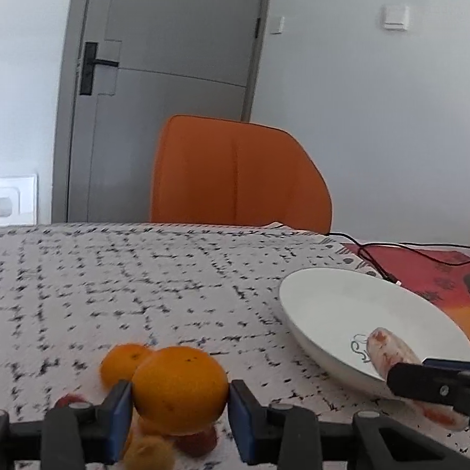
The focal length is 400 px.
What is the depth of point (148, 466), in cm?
19.3
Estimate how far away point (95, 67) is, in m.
1.408
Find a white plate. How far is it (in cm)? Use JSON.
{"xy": [333, 307], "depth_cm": 38.7}
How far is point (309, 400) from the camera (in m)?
0.277
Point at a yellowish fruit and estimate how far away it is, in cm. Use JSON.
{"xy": [179, 387], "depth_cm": 13.6}
